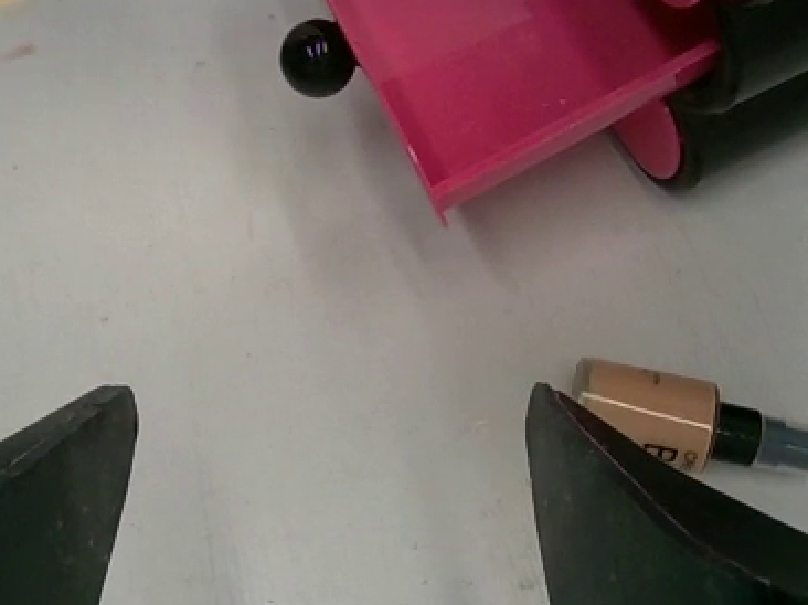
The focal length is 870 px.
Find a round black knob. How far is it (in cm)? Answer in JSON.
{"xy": [316, 60], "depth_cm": 33.7}
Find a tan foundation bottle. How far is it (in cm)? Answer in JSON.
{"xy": [681, 418], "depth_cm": 31.9}
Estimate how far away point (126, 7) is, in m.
0.469
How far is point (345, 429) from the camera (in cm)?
36.7
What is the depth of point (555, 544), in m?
0.130
